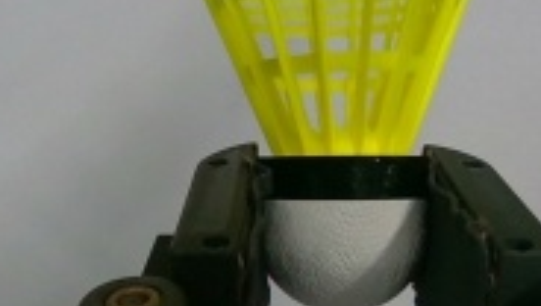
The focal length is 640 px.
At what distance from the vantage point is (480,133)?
0.28 metres

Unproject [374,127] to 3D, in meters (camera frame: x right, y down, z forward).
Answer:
(0.016, -0.004, 0.098)

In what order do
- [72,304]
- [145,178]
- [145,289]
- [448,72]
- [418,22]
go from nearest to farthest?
[145,289]
[418,22]
[72,304]
[145,178]
[448,72]

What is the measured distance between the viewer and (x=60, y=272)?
0.25 meters

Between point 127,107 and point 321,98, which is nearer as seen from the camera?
point 321,98

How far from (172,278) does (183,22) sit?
0.24m

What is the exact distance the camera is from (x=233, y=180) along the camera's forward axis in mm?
93

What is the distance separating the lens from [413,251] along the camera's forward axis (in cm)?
9.7

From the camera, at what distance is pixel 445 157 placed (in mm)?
102

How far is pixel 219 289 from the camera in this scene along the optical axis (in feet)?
0.25

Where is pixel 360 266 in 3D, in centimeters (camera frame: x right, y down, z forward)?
(1.3, 1.7, 9.4)

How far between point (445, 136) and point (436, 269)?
0.19 metres

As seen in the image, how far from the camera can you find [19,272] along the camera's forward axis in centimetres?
25.3

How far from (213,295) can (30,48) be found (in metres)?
0.25

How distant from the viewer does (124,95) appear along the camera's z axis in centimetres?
28.4

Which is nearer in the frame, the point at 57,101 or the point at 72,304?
the point at 72,304

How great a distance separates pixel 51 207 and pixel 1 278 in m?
0.03

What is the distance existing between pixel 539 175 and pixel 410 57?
0.20 meters

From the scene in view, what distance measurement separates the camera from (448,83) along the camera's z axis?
28.8cm

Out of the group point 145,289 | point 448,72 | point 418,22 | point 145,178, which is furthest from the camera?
point 448,72

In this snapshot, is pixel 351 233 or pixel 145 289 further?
pixel 351 233

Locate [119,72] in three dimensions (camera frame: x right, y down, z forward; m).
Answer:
(-0.068, -0.036, 0.289)
